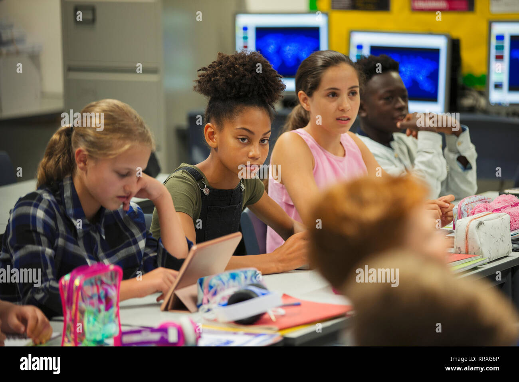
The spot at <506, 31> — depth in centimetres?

469 centimetres.

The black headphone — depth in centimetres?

201 centimetres.

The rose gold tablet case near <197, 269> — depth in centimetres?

214 centimetres.

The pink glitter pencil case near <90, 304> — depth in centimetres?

190 centimetres.

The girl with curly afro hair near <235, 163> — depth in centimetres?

254 centimetres.

